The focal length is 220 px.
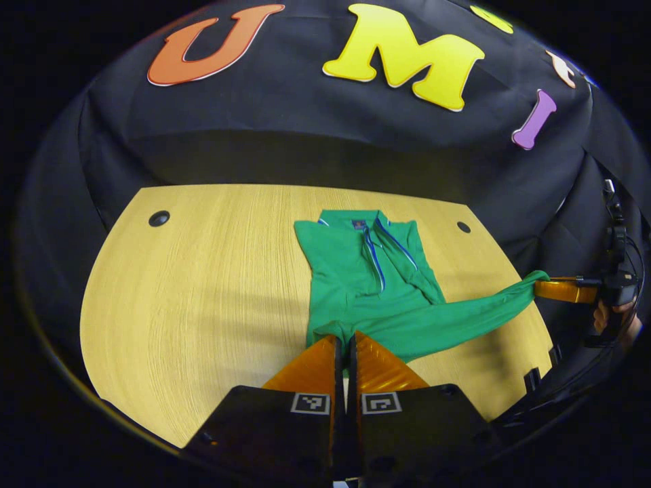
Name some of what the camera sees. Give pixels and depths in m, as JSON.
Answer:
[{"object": "table", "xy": [201, 272], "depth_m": 0.328}]

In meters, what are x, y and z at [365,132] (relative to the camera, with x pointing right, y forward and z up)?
(0.080, 0.403, 0.273)

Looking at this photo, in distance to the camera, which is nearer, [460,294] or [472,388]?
[472,388]

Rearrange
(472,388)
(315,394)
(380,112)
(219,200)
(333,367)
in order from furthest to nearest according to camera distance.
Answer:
(219,200), (380,112), (472,388), (333,367), (315,394)

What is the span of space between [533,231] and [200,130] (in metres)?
1.045

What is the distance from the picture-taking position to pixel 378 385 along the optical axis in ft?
0.254

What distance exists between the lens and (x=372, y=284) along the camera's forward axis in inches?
13.92

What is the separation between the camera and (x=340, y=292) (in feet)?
1.110

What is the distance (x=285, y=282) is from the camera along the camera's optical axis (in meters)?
0.345

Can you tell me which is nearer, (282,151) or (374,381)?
(374,381)

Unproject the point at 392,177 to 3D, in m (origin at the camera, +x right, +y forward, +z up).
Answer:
(0.168, 0.513, 0.196)

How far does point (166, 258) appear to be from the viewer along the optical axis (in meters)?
0.328

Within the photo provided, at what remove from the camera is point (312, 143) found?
16.50 inches

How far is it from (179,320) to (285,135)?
0.431 metres

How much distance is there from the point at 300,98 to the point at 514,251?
36.35 inches

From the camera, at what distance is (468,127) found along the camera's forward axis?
36.6cm

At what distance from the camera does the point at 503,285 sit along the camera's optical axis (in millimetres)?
415

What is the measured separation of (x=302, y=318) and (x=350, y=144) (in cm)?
40.2
